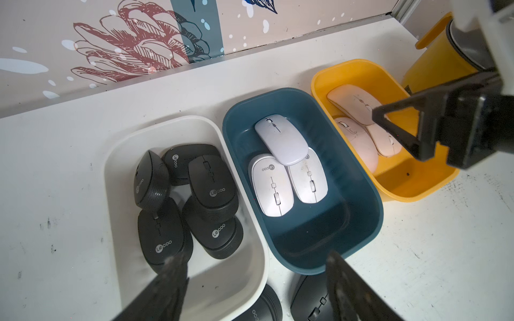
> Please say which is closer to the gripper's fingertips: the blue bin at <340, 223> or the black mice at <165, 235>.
the black mice
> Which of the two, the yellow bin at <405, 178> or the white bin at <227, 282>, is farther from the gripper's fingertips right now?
the yellow bin
